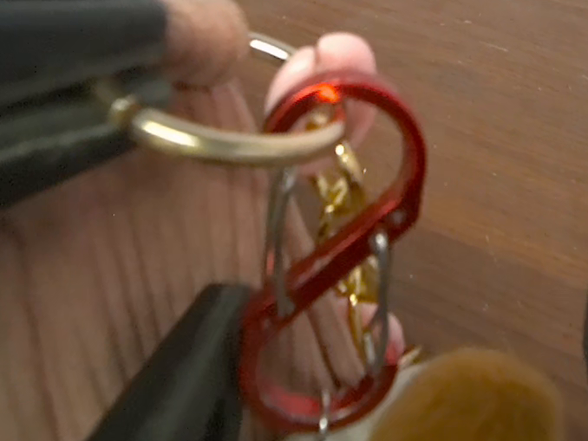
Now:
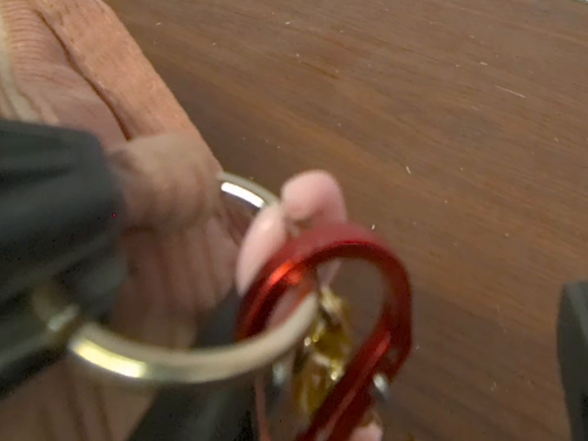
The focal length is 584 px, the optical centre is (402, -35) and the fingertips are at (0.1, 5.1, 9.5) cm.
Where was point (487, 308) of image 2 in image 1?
[478, 238]
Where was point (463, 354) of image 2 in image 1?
[455, 280]
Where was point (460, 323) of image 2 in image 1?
[452, 253]
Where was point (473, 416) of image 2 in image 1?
[466, 333]
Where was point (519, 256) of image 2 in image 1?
[506, 193]
